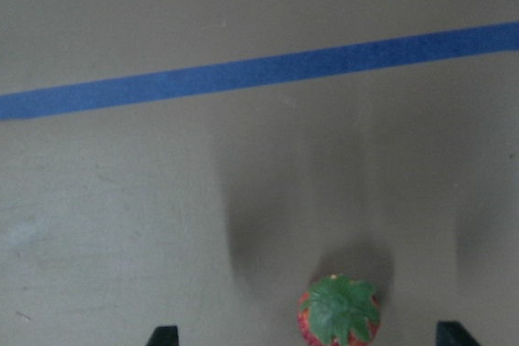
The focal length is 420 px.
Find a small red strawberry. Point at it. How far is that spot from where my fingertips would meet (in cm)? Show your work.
Where the fingertips would meet: at (304, 333), depth ≈ 16.0 cm
Small red strawberry: at (339, 316), depth ≈ 15.6 cm
Forward = object depth − fingertip depth = 15.6 − 16.0 = -0.4 cm
Right of the fingertips ≈ 1.2 cm
Down from the fingertips ≈ -0.8 cm
Straight-line distance = √(forward² + right² + down²) = √((-0.4)² + 1.2² + (-0.8)²) = 1.5 cm
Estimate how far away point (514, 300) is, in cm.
18.5
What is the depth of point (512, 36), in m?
0.159
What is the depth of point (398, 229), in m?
0.176
